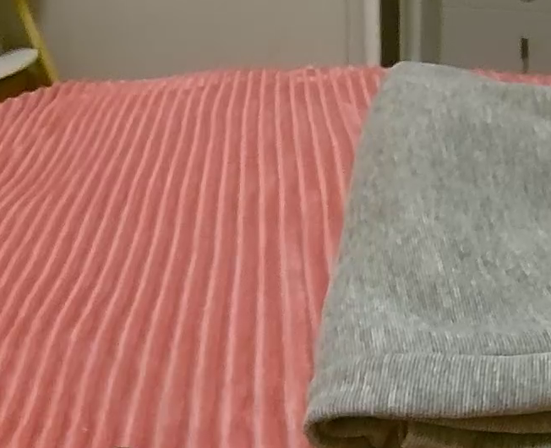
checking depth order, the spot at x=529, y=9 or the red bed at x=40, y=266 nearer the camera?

the red bed at x=40, y=266

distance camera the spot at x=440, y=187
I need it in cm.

28.4 cm

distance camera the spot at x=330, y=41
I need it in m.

1.939 m

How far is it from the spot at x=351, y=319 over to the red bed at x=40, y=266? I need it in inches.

8.0 in

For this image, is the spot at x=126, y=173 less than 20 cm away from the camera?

no

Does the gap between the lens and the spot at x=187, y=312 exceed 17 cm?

yes

